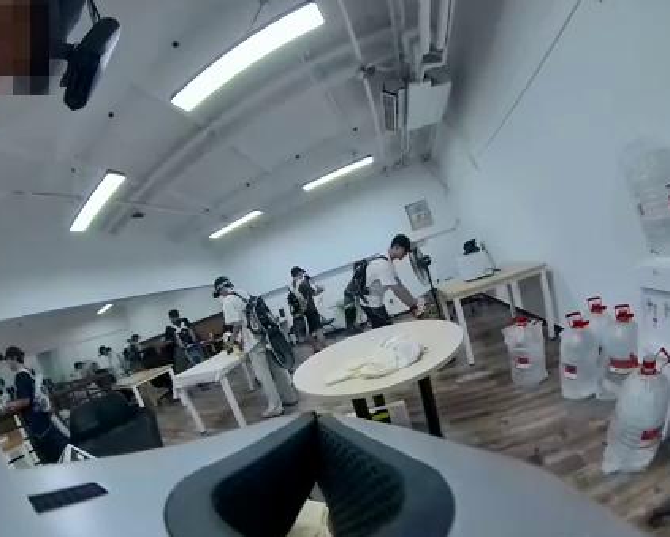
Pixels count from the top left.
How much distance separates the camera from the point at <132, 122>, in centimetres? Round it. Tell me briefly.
The point at <132, 122> sits 230 centimetres from the camera.

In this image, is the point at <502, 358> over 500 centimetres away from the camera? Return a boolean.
false

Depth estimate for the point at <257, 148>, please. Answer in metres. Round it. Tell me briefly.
The distance from the camera to the point at <257, 148> is 3.97 metres.

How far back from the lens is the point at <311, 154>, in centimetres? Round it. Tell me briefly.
Looking through the camera, the point at <311, 154> is about 477 centimetres away.

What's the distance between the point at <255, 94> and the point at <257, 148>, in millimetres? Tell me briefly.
The distance separating the point at <255, 94> and the point at <257, 148> is roughly 1252 millimetres.

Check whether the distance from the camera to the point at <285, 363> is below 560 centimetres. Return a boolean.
true

